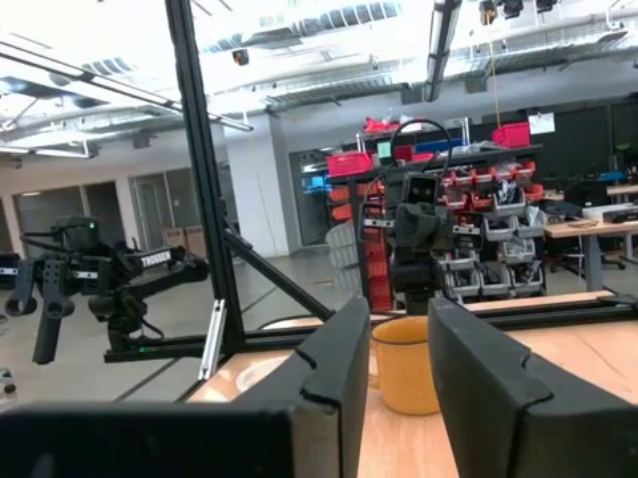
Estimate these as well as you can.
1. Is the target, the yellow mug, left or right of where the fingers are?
Confirmed: right.
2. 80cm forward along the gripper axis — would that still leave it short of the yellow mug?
No
